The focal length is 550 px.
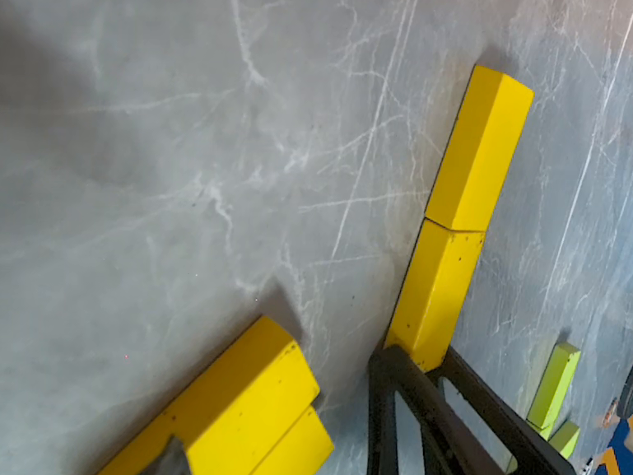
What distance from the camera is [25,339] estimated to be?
136 millimetres

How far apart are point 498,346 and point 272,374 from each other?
0.199 m

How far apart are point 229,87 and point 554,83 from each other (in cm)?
18.0

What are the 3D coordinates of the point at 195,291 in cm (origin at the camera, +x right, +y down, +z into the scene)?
(-2.9, 1.2, 15.9)

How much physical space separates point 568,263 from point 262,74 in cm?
30.0

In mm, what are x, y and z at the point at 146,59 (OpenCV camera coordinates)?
(-34, -35, 125)

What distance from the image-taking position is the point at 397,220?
207 mm

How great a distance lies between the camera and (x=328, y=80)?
15.7 centimetres

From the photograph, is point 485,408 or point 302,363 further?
point 485,408

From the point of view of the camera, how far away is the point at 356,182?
183 mm

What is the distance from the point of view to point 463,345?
11.40 inches

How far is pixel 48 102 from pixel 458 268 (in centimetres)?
15.3

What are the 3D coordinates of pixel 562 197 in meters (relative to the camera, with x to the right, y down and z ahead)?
(0.150, -0.021, 0.317)

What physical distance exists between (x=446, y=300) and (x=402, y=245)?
3.0 centimetres

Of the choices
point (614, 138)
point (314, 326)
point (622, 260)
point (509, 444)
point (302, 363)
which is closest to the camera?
point (302, 363)

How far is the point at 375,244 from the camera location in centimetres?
20.3

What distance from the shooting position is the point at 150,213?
0.463ft

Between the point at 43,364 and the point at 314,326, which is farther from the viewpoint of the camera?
the point at 314,326

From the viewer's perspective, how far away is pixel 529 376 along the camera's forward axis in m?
0.397

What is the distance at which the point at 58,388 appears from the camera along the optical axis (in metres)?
0.146

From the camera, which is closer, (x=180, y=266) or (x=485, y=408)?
(x=180, y=266)

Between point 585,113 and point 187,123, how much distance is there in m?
0.243

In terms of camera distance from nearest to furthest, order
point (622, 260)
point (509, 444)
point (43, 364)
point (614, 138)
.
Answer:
point (43, 364) < point (509, 444) < point (614, 138) < point (622, 260)
